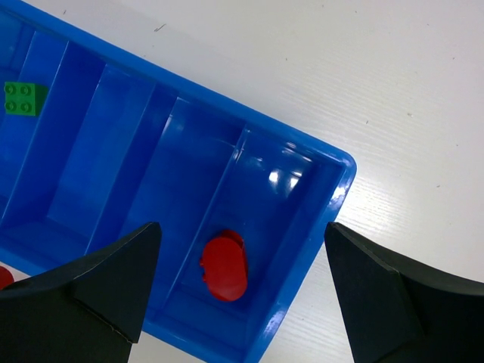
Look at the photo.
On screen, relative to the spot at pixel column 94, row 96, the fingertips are lower.
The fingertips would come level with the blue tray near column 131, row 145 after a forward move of 0.112 m.
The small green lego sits 0.281 m from the gripper's fingertips.
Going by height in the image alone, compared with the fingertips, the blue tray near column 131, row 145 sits higher.
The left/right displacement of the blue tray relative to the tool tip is 0.095 m to the left.
